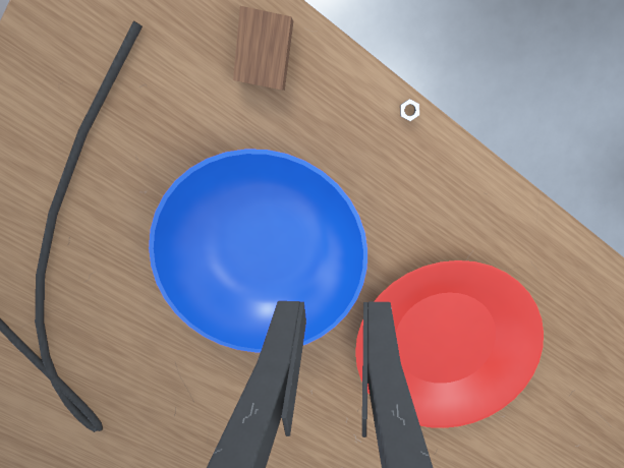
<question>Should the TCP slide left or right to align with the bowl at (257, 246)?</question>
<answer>Left</answer>
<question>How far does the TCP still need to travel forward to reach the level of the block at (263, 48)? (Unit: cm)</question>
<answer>20.5 cm</answer>
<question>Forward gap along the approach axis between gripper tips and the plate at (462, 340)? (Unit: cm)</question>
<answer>14.7 cm</answer>
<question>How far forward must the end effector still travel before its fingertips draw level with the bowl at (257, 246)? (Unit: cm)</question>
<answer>16.7 cm</answer>
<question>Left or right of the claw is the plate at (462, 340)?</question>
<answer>Right</answer>
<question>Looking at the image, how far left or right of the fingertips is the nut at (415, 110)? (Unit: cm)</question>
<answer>Right by 4.5 cm</answer>
